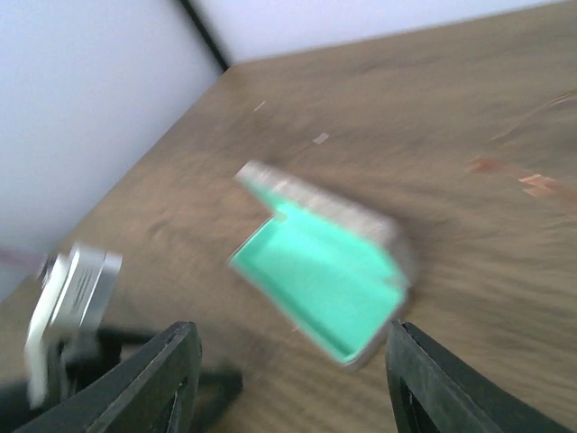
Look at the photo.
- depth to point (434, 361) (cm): 7.1
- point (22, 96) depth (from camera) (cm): 55.9
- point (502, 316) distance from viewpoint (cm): 21.5
